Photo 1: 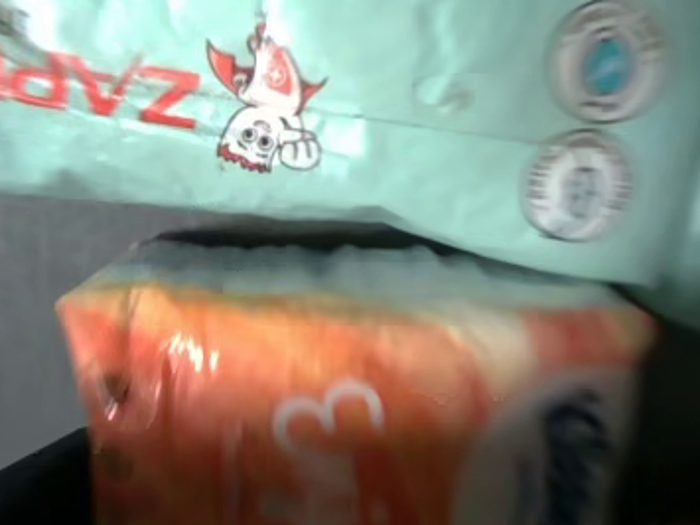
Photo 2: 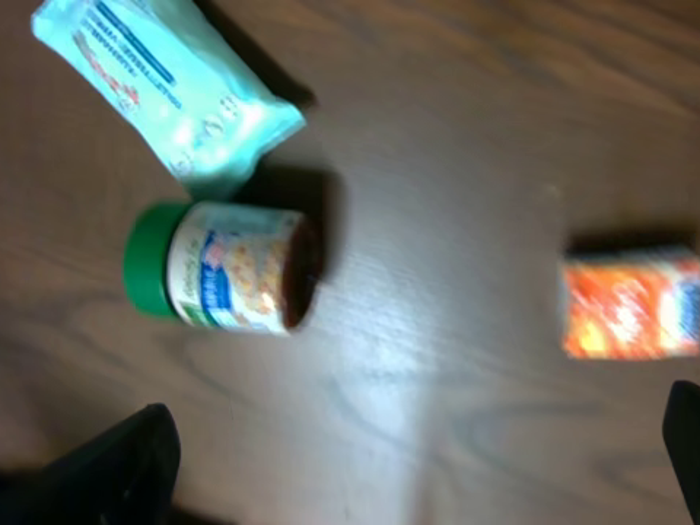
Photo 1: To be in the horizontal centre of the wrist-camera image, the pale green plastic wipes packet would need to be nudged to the left.
